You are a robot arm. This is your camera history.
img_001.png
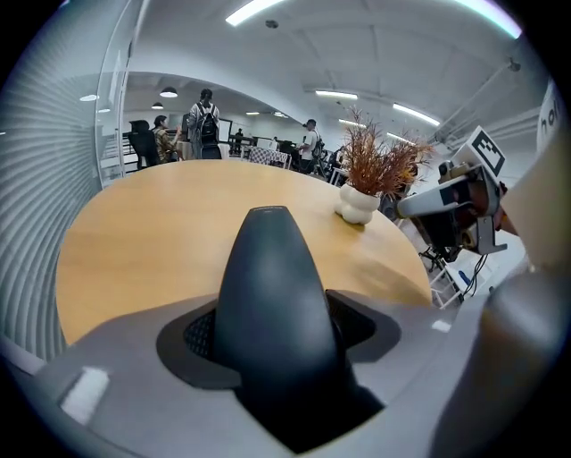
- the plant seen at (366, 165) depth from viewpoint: 24.0 centimetres
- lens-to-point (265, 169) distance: 67.8 centimetres
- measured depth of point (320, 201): 41.7 centimetres
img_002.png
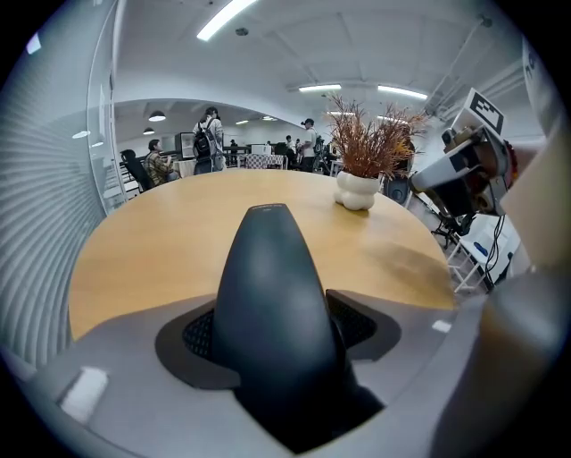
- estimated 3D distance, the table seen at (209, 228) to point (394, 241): 33.1 centimetres
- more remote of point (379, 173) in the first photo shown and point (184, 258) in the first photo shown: point (379, 173) in the first photo shown
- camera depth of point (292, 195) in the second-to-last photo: 40.5 centimetres
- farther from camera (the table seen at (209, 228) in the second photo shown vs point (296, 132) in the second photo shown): point (296, 132) in the second photo shown
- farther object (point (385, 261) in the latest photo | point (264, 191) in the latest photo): point (264, 191) in the latest photo
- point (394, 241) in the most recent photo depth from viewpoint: 20.5 centimetres
